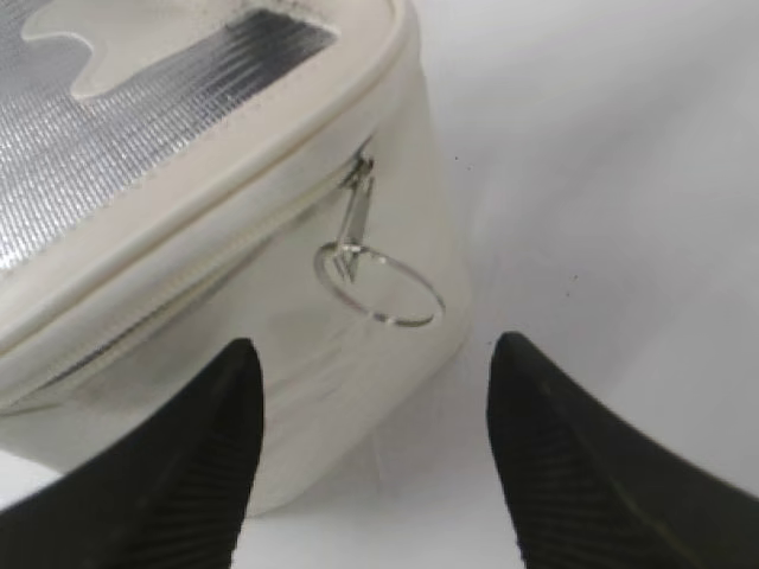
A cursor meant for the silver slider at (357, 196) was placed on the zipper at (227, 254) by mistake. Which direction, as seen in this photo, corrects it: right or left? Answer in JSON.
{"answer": "right"}
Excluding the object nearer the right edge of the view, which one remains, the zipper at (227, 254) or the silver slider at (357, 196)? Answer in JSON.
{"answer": "the zipper"}
